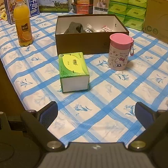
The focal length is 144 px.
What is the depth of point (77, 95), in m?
0.50
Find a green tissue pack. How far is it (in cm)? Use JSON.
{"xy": [74, 72], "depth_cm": 47.3}
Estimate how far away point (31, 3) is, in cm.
101.7
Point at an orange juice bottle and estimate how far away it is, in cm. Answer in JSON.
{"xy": [22, 23], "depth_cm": 65.4}
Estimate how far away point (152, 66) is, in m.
0.65
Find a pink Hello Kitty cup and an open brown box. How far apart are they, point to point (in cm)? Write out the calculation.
Pink Hello Kitty cup: pixel (119, 52), depth ≈ 56.0 cm
Open brown box: pixel (91, 37), depth ≈ 63.0 cm
Offset in the image plane ≈ 13.7 cm
Depth offset = 63.0 - 56.0 = 7.0 cm
Straight-line distance = √(offset in the image plane² + depth offset²) = √(13.7² + 7.0²) = 15.4 cm
